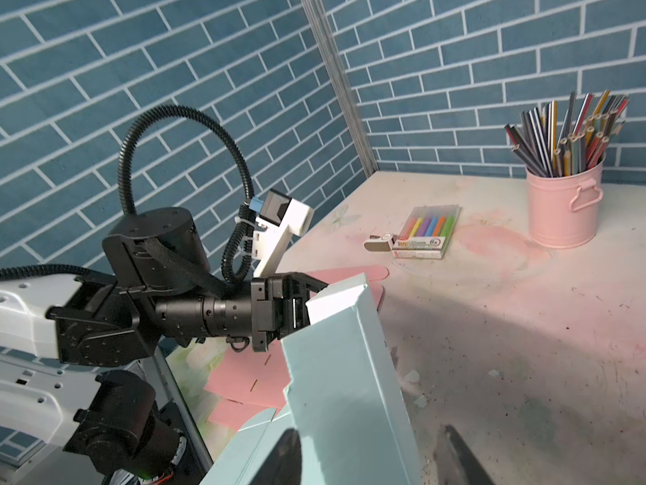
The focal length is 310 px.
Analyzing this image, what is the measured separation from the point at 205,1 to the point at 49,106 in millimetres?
341

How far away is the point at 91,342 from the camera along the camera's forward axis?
31.4 centimetres

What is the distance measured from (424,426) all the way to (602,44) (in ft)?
1.878

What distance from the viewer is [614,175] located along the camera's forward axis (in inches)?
19.63

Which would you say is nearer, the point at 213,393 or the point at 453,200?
the point at 213,393

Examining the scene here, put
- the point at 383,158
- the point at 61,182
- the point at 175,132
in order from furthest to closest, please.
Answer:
the point at 383,158 → the point at 175,132 → the point at 61,182

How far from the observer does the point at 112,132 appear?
64.8cm

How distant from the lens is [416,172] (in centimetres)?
87.9

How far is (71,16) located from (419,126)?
68.5cm

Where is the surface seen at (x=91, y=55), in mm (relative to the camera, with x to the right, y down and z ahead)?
(-391, -297, 617)

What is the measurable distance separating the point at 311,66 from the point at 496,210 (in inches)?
23.08

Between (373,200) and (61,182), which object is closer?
(61,182)

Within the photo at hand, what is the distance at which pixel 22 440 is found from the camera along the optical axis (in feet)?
2.109

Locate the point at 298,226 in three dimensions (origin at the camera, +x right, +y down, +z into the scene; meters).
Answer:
(-0.022, -0.014, 0.328)

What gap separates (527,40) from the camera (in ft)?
1.649

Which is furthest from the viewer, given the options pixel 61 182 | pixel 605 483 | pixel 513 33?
pixel 61 182

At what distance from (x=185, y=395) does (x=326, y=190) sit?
1.979ft

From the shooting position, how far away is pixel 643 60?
1.321ft

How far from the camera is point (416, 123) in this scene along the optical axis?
2.562 feet

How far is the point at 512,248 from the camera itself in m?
0.477

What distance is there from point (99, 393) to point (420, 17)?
0.784 metres

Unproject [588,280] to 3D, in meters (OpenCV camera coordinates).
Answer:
(0.361, 0.047, 0.373)

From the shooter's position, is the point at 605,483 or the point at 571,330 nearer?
the point at 605,483
